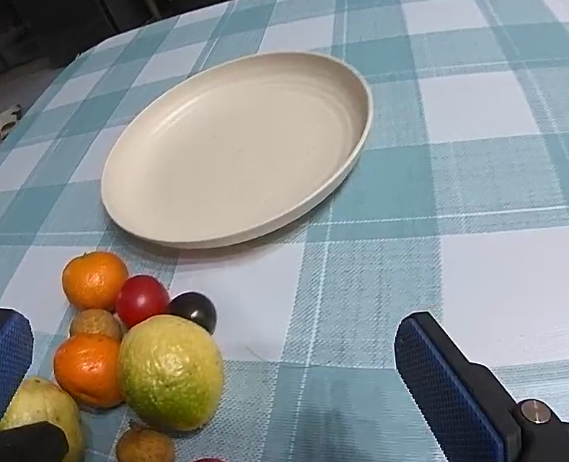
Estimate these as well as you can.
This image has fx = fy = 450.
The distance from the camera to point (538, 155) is 21.4 centimeters.
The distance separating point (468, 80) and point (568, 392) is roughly 21.0 centimeters.
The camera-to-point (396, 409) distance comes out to 16.2 centimeters.
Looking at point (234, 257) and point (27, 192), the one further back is point (27, 192).
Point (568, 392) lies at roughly 13.9 centimeters from the camera.
